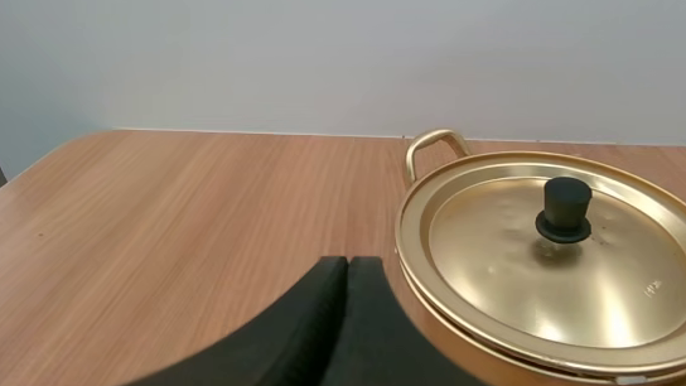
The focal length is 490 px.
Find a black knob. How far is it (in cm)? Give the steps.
Position in the image: (561, 223)
Edges: (563, 243), (565, 177)
Apparent size = sqrt((565 - 563)**2 + (243 - 177)**2) = 66 px
Actual size ~ 3.2 cm
Depth = focal length * actual size / apparent size = 490 * 3.2 / 66 = 23.8 cm
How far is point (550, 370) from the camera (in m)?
0.182
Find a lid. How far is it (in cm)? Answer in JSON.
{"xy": [559, 259], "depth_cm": 23.2}
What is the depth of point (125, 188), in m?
0.414
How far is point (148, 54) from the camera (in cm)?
46.6
